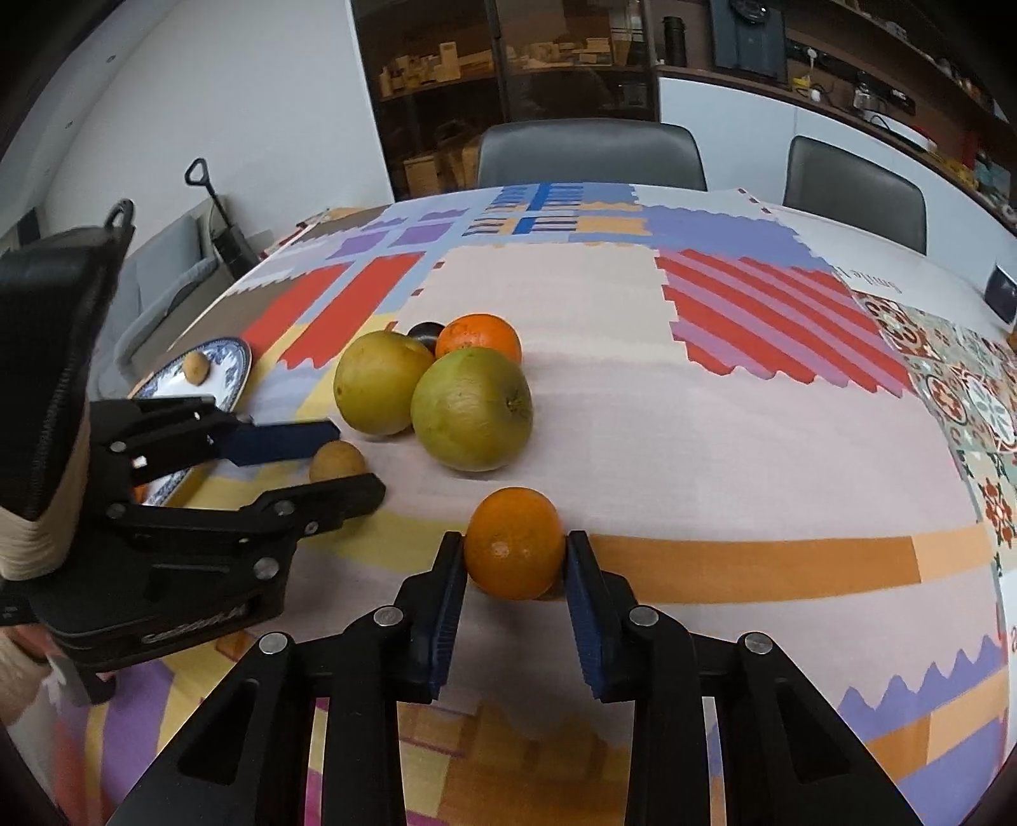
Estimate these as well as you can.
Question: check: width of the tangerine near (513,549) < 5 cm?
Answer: yep

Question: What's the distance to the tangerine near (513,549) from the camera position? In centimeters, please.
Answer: 10.4 cm

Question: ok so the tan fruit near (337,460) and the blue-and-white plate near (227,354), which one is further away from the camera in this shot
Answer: the blue-and-white plate

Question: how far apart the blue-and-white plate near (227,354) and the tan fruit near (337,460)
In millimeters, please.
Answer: 214 mm

